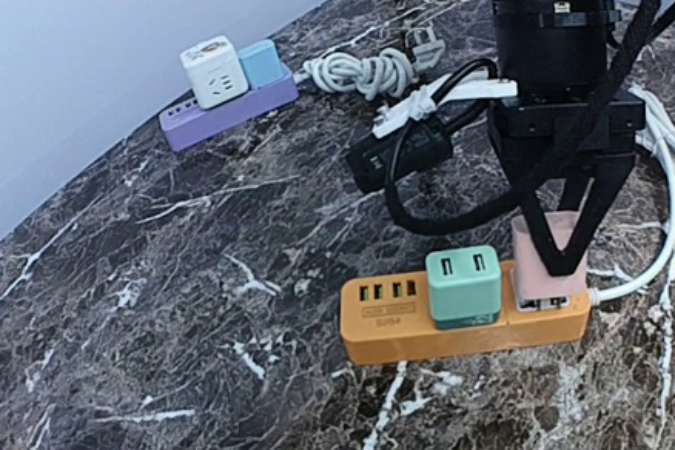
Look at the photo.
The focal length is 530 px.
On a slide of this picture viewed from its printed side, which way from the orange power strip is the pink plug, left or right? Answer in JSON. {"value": "right"}
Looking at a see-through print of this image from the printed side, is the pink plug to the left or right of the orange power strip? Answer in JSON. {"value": "right"}
